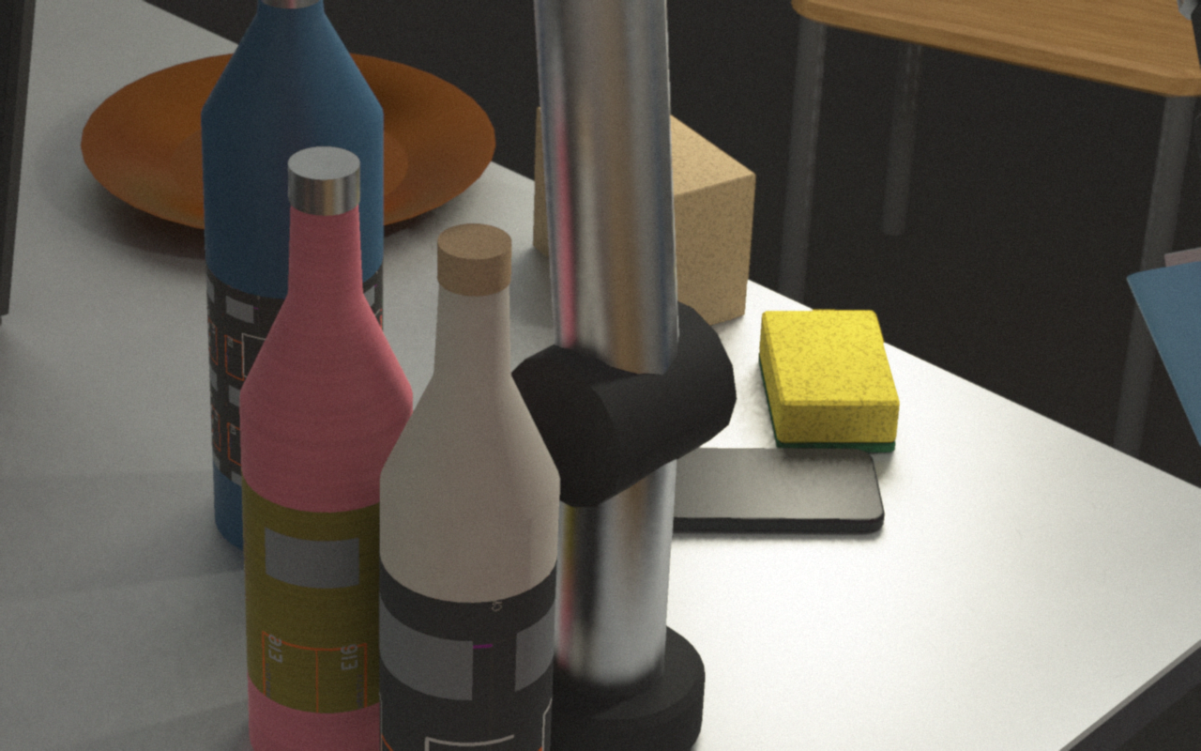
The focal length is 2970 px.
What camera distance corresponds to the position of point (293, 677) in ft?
4.402

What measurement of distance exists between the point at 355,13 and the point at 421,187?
219.0cm

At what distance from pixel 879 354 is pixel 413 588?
1.586ft

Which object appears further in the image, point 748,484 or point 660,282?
point 748,484

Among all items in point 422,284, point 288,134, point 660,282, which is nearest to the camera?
point 660,282

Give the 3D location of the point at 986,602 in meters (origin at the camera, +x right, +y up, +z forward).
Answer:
(0.197, -0.115, 1.513)

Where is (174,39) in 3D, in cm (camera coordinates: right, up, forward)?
(-29.3, 23.1, 204.5)

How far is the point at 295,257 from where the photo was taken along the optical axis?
1259 mm

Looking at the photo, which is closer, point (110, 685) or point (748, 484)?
point (110, 685)

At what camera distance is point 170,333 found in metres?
1.708

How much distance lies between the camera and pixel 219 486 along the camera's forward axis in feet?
4.998

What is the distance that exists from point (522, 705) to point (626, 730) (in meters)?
0.096

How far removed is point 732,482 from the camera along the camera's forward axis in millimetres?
1584

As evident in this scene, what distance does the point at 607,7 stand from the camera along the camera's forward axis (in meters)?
1.211

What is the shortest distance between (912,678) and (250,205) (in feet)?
1.297

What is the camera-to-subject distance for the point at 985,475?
161.4 cm

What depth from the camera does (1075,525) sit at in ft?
5.171

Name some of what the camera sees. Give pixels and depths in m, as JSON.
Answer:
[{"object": "phone", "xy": [777, 490], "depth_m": 1.578}, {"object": "sponge", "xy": [828, 380], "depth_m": 1.629}]
